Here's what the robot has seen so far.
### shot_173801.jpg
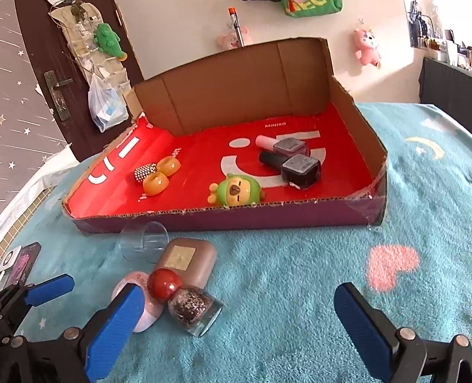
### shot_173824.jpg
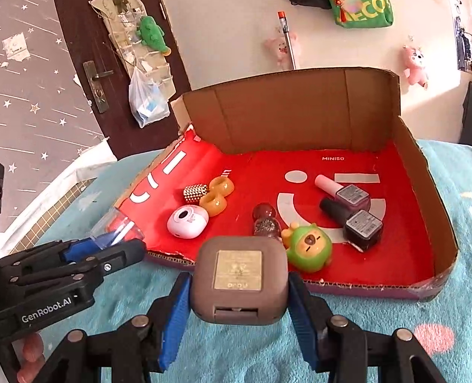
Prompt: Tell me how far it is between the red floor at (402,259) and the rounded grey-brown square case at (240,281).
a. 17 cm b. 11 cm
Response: a

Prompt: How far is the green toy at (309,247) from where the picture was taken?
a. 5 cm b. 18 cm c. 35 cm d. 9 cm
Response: b

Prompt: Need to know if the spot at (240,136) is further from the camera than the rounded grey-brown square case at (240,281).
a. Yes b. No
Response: a

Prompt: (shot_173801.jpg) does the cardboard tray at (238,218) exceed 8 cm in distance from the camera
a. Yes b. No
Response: a

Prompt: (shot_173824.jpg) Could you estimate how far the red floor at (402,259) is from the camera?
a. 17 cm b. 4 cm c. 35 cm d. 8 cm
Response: a

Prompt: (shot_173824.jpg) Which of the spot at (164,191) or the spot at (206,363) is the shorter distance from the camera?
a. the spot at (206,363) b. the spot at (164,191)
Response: a

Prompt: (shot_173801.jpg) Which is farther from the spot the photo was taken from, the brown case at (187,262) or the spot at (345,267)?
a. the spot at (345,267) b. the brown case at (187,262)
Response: b

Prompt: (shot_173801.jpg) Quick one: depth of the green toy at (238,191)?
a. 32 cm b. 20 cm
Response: b

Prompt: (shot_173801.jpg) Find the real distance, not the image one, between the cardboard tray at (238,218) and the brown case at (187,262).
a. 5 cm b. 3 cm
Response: a

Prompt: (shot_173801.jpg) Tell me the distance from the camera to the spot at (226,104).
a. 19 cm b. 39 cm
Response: b

